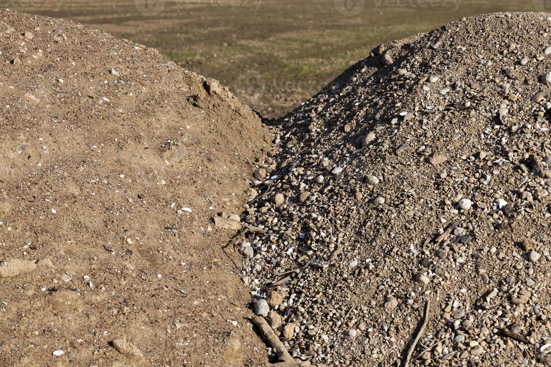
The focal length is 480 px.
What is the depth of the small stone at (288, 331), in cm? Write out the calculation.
Opposite edges: (288, 322), (288, 339)
Physical size ≈ 13.4 cm
Size in pixels = 339 - 322 = 17 px
Depth = focal length × physical size / size in pixels = 480 × 13.4 / 17 = 378.4 cm
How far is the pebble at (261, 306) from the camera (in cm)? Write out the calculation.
Opposite edges: (263, 299), (263, 317)
Physical size ≈ 15.2 cm
Size in pixels = 317 - 299 = 18 px
Depth = focal length × physical size / size in pixels = 480 × 15.2 / 18 = 405.3 cm
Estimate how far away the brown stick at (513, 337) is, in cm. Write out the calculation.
Opposite edges: (500, 332), (529, 341)
Physical size ≈ 21.8 cm
Size in pixels = √((529 - 500)² + (341 - 332)²) = 30 px
Depth = focal length × physical size / size in pixels = 480 × 21.8 / 30 = 348.8 cm
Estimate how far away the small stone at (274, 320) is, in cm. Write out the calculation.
Opposite edges: (267, 314), (281, 325)
Physical size ≈ 13.7 cm
Size in pixels = √((281 - 267)² + (325 - 314)²) = 18 px
Depth = focal length × physical size / size in pixels = 480 × 13.7 / 18 = 365.3 cm
